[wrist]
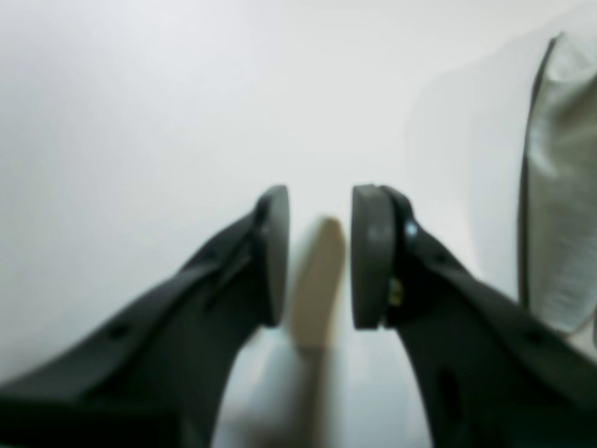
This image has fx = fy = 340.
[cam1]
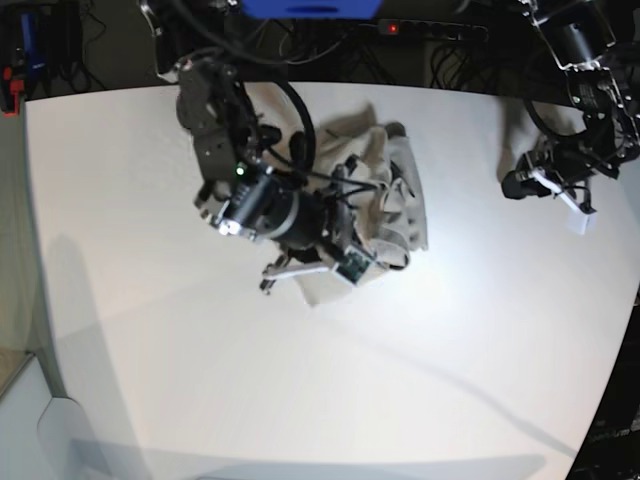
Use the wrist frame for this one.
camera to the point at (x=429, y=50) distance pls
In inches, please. ~5.5 inches
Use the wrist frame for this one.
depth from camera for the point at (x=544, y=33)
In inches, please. ~6.6 inches
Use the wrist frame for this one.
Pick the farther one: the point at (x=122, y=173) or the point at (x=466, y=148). the point at (x=466, y=148)
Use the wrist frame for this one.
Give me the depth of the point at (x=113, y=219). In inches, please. ~4.0 inches
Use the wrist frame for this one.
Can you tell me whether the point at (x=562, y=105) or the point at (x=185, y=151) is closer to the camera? the point at (x=185, y=151)
